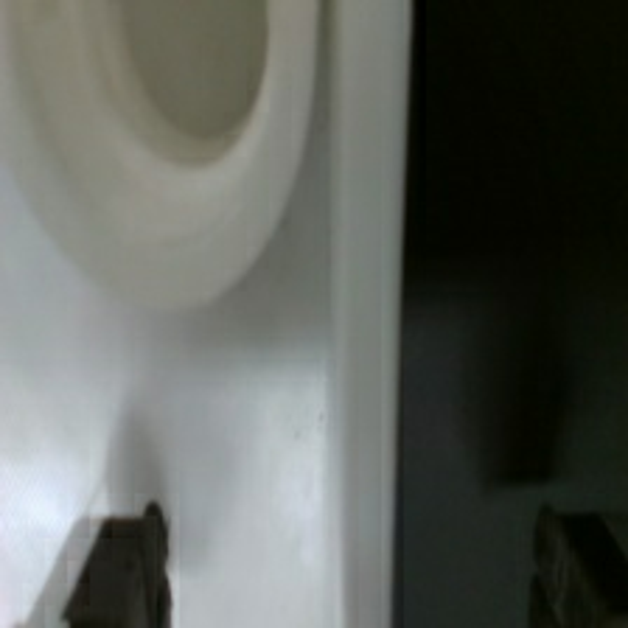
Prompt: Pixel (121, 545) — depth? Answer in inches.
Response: Roughly 3.0 in from the viewpoint.

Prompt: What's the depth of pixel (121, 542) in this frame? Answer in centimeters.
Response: Depth: 7.7 cm.

